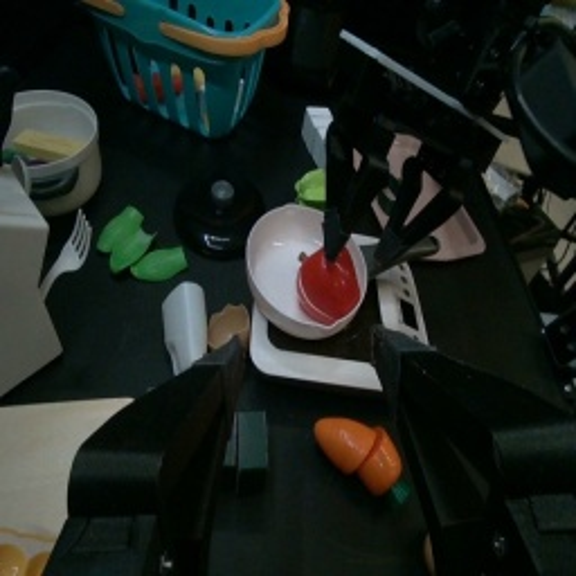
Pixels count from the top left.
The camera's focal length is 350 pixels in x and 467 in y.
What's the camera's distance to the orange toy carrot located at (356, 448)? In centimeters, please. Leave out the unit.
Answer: 27
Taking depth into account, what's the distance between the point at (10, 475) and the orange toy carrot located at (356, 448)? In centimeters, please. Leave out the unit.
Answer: 21
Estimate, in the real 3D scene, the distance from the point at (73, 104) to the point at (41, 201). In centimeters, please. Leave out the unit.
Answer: 11
